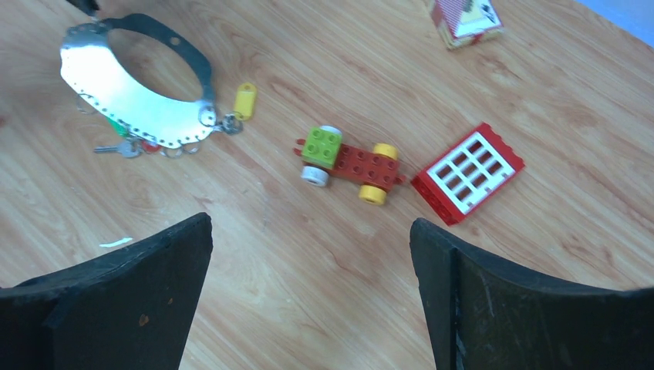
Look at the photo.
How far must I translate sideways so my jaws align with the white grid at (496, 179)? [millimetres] Right by 179 millimeters
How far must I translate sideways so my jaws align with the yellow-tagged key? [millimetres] Left by 86 millimeters
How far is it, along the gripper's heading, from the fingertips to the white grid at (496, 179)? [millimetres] 134 millimeters
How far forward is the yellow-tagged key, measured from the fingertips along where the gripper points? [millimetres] 247 millimeters
